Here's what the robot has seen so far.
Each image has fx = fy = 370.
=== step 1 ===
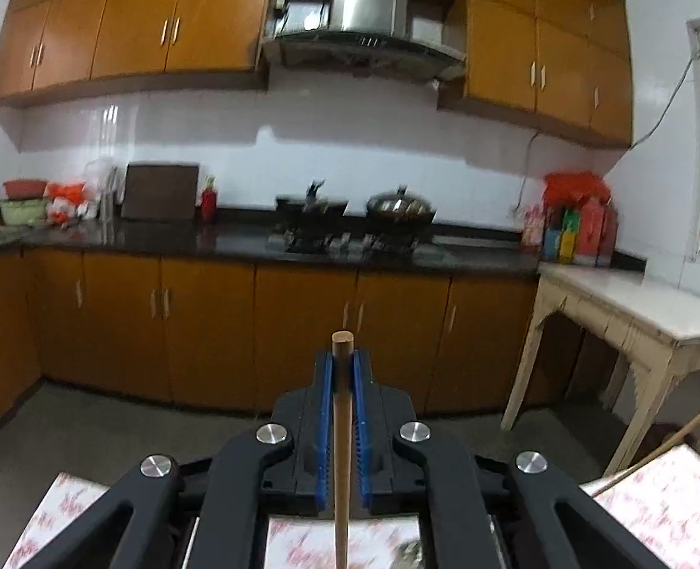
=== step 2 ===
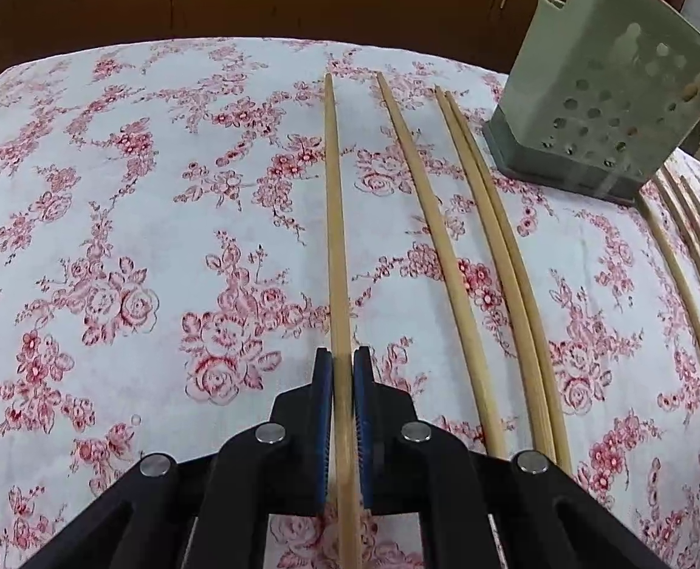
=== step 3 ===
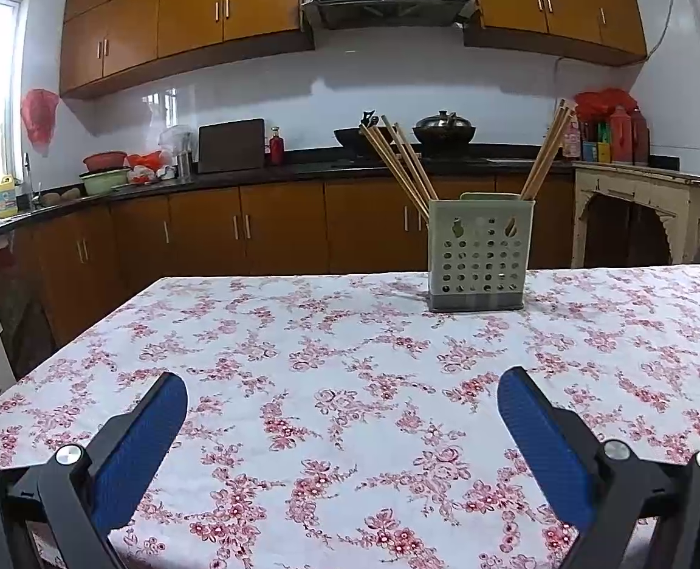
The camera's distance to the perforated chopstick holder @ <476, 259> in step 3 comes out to 0.45 m.
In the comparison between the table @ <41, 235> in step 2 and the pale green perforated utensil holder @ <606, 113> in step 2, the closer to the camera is the table.
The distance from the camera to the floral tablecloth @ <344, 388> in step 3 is 0.33 m.
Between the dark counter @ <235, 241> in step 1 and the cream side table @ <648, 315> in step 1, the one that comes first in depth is the cream side table.
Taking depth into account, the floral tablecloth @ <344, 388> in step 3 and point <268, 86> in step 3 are 2.12 m apart.
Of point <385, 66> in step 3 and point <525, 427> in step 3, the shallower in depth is point <525, 427> in step 3.
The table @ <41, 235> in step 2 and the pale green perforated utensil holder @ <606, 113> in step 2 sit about 0.31 m from each other.
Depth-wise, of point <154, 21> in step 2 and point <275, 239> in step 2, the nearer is point <275, 239> in step 2.
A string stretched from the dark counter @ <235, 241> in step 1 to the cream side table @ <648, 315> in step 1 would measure 1.54 m.
